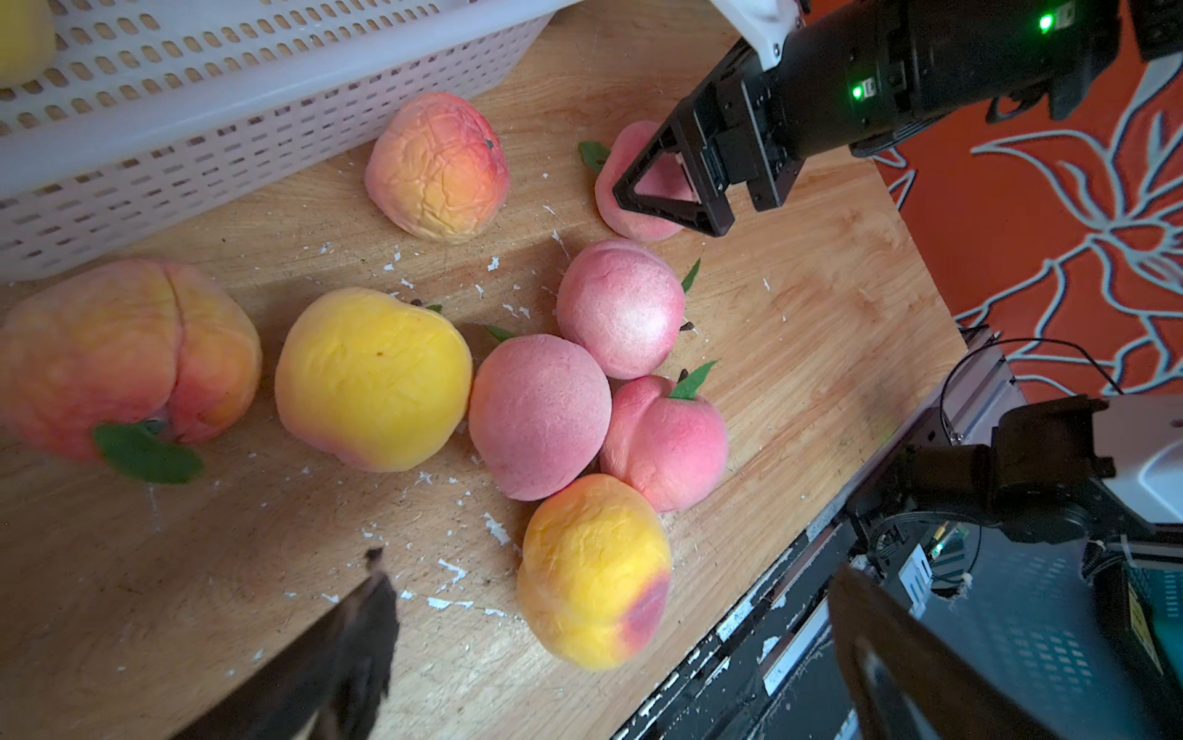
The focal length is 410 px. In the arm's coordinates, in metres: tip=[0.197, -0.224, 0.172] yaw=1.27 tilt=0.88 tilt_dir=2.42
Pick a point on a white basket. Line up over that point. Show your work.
White basket: pixel (191, 98)
Where the gripper would land: (473, 539)
Error right in the picture ≈ -0.117 m
Error up in the picture ≈ 0.129 m
Picture right, in the arm's axes = (cos(yaw), sin(yaw)) = (cos(1.27), sin(1.27)) = (0.296, 0.955)
Picture up, in the arm's axes = (-sin(yaw), cos(yaw)) = (-0.955, 0.296)
Move = error right × picture right + error up × picture up = -0.117 × (0.296, 0.955) + 0.129 × (-0.955, 0.296) = (-0.158, -0.074) m
Goal = tip + move = (0.197, -0.224) + (-0.158, -0.074) = (0.039, -0.298) m
Distance to move = √((-0.158)² + (-0.074)²) = 0.174 m
Lined up before moving (within 0.02 m)? 0.174 ≥ 0.02, so no
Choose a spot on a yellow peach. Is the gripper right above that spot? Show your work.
Yellow peach: pixel (376, 361)
Where the gripper would land: (473, 539)
Error right in the picture ≈ -0.057 m
Error up in the picture ≈ 0.068 m
Picture right, in the arm's axes = (cos(yaw), sin(yaw)) = (cos(1.27), sin(1.27)) = (0.296, 0.955)
Picture up, in the arm's axes = (-sin(yaw), cos(yaw)) = (-0.955, 0.296)
Move = error right × picture right + error up × picture up = -0.057 × (0.296, 0.955) + 0.068 × (-0.955, 0.296) = (-0.082, -0.034) m
Goal = tip + move = (0.197, -0.224) + (-0.082, -0.034) = (0.115, -0.258) m
Distance to move = √((-0.082)² + (-0.034)²) = 0.089 m
Lined up (within 0.02 m)? 0.089 ≥ 0.02, so no
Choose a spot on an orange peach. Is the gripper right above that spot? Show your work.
Orange peach: pixel (437, 171)
Where the gripper would land: (473, 539)
Error right in the picture ≈ -0.043 m
Error up in the picture ≈ 0.163 m
Picture right, in the arm's axes = (cos(yaw), sin(yaw)) = (cos(1.27), sin(1.27)) = (0.296, 0.955)
Picture up, in the arm's axes = (-sin(yaw), cos(yaw)) = (-0.955, 0.296)
Move = error right × picture right + error up × picture up = -0.043 × (0.296, 0.955) + 0.163 × (-0.955, 0.296) = (-0.168, 0.007) m
Goal = tip + move = (0.197, -0.224) + (-0.168, 0.007) = (0.029, -0.217) m
Distance to move = √((-0.168)² + 0.007²) = 0.168 m
Lined up (within 0.02 m)? 0.168 ≥ 0.02, so no
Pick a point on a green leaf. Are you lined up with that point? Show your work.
Green leaf: pixel (145, 458)
Where the gripper would land: (473, 539)
Error right in the picture ≈ -0.130 m
Error up in the picture ≈ 0.033 m
Picture right, in the arm's axes = (cos(yaw), sin(yaw)) = (cos(1.27), sin(1.27)) = (0.296, 0.955)
Picture up, in the arm's axes = (-sin(yaw), cos(yaw)) = (-0.955, 0.296)
Move = error right × picture right + error up × picture up = -0.130 × (0.296, 0.955) + 0.033 × (-0.955, 0.296) = (-0.070, -0.114) m
Goal = tip + move = (0.197, -0.224) + (-0.070, -0.114) = (0.127, -0.338) m
Distance to move = √((-0.070)² + (-0.114)²) = 0.134 m
Lined up (within 0.02 m)? 0.134 ≥ 0.02, so no
